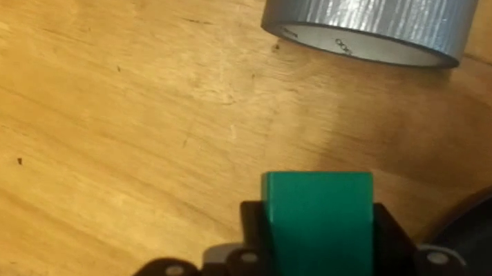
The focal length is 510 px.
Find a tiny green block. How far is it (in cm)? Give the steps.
Position in the image: (318, 202)
Edge pixels: (270, 228), (372, 226)
Span in the image = √((372 − 270)² + (228 − 226)²) = 102 px
Physical span ≈ 3.0 cm
Depth = focal length × physical span / span in the image = 510 × 3.0 / 102 = 15.0 cm
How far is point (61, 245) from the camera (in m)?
0.346
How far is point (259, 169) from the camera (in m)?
0.311
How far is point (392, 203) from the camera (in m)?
0.295
